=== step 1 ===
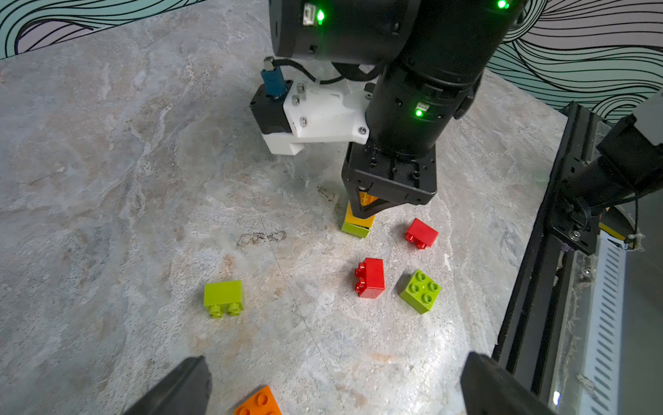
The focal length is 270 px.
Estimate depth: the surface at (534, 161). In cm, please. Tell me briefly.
Roughly 47.0 cm.
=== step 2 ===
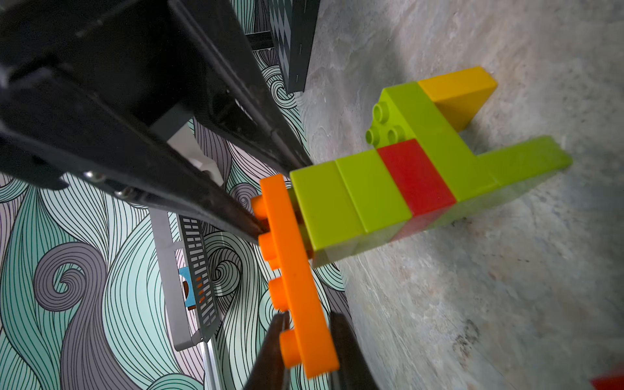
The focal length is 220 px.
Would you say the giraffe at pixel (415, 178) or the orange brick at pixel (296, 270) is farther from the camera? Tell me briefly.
The giraffe, I'd say.
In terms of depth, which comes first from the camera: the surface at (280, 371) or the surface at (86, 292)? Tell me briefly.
The surface at (280, 371).
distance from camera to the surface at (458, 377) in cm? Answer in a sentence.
It's 19.9 cm away.
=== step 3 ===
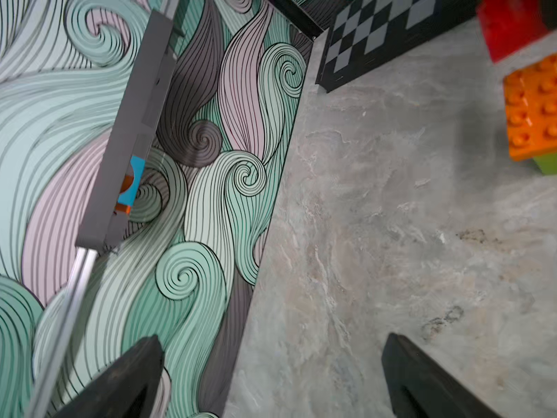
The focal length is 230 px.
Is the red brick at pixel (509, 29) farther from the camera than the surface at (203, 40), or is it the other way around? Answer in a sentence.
The surface at (203, 40) is further away.
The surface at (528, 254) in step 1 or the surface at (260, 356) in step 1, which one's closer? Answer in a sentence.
I'd say the surface at (260, 356) in step 1.
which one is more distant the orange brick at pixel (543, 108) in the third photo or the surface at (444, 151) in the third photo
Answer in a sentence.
That's the surface at (444, 151) in the third photo.
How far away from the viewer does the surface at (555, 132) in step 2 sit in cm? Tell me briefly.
9.3 cm.
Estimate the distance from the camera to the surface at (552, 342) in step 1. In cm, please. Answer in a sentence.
The camera is 30.0 cm from the surface at (552, 342) in step 1.
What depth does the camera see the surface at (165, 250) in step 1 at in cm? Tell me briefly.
Close to 28.0 cm.
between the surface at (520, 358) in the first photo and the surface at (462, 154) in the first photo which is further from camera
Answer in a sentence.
My answer is the surface at (462, 154) in the first photo.
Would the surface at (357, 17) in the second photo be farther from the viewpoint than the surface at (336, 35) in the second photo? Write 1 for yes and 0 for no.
0
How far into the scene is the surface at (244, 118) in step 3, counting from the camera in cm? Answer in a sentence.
I'd estimate 65.6 cm.
